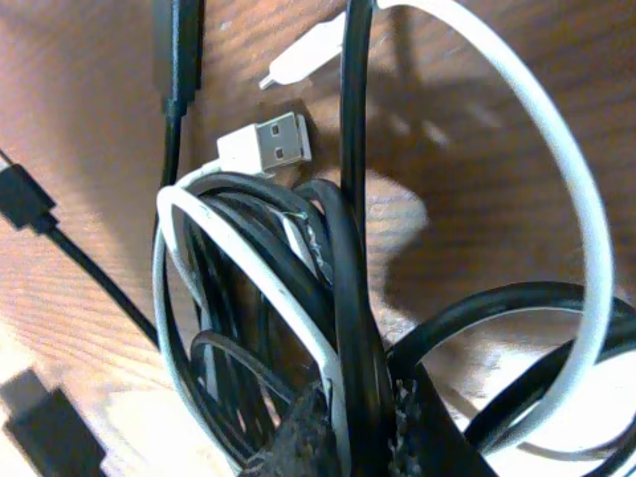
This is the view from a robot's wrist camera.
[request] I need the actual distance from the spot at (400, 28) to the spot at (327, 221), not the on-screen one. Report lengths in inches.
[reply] 1.7
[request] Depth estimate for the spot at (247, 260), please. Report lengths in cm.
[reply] 8.7
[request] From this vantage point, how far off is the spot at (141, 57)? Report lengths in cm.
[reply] 14.2
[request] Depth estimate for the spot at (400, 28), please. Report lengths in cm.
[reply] 8.5
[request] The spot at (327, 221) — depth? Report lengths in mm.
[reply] 83
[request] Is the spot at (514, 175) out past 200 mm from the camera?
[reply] No
